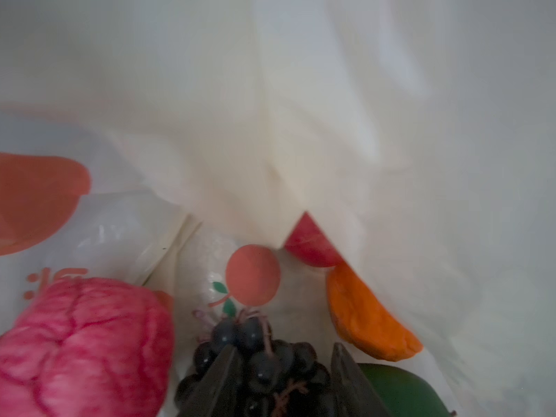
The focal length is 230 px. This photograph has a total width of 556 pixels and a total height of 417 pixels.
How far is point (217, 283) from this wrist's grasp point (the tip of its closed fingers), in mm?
90

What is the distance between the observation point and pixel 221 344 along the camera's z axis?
12.5cm

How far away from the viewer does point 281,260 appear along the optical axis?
195mm

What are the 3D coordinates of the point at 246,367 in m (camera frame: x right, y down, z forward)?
(-0.015, 0.072, 0.110)

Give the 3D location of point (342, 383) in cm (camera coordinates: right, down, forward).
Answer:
(2.1, 5.3, 7.3)

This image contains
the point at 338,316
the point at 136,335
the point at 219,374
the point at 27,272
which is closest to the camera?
the point at 219,374

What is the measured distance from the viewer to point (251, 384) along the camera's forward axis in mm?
105

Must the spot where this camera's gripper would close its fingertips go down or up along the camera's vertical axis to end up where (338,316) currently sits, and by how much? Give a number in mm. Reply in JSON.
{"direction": "down", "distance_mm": 24}

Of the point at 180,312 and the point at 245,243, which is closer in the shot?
the point at 180,312

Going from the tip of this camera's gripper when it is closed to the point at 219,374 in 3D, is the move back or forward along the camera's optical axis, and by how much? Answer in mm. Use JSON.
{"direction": "back", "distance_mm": 19}

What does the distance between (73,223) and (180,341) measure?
97 millimetres

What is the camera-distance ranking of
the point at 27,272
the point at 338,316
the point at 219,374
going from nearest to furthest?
the point at 219,374 < the point at 27,272 < the point at 338,316

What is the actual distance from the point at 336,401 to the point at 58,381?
10.0 centimetres

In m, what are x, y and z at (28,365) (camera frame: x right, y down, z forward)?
(-0.089, 0.052, 0.082)

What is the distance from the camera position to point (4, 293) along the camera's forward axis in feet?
0.418

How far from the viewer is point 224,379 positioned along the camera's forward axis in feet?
0.236

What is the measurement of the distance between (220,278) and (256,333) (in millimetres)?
60

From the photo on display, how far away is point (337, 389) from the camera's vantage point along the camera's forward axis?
0.081 meters

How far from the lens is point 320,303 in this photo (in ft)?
0.645

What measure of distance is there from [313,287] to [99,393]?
0.494 feet

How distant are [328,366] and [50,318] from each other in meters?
0.177

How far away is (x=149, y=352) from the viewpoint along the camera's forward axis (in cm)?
9.3

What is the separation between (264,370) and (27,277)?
143mm

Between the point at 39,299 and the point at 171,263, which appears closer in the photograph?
the point at 39,299

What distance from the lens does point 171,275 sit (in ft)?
0.528

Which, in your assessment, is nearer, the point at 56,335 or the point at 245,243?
the point at 56,335

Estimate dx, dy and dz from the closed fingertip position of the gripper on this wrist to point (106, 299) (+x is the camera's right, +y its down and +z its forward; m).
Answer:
(-0.074, -0.019, 0.005)
